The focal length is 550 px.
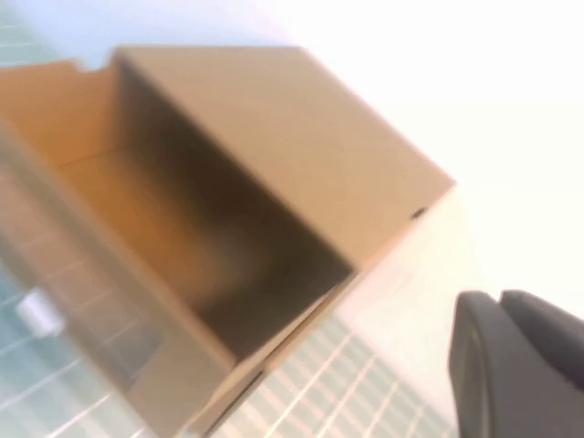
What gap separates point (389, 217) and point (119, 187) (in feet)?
0.944

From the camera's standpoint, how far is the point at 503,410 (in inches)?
2.56

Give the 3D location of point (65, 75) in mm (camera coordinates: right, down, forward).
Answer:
(-191, -131, 486)

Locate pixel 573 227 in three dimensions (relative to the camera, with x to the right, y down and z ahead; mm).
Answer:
(326, 3, 629)

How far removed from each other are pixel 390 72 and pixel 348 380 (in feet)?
1.337

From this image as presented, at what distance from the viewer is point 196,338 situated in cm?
32.3

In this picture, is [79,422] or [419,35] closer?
[79,422]

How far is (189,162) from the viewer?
68.9cm

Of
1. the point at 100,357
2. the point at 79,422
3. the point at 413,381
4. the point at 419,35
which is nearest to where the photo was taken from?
the point at 100,357

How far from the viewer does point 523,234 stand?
658mm

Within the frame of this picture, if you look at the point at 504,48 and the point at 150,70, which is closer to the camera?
the point at 150,70

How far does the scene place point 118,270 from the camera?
0.331m

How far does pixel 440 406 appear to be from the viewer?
804mm

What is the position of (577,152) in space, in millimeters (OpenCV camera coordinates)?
(315, -78, 600)

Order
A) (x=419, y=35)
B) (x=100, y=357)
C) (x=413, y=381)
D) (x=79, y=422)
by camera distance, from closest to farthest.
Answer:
(x=100, y=357), (x=79, y=422), (x=419, y=35), (x=413, y=381)

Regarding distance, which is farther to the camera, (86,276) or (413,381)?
(413,381)

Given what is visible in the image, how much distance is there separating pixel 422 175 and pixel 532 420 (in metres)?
0.586

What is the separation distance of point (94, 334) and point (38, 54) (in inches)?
24.97

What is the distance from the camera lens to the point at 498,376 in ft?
0.248

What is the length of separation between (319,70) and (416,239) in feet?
0.825

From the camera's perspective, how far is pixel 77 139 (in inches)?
22.17

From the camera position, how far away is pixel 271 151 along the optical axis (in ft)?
1.572

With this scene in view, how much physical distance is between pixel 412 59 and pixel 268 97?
19.5cm
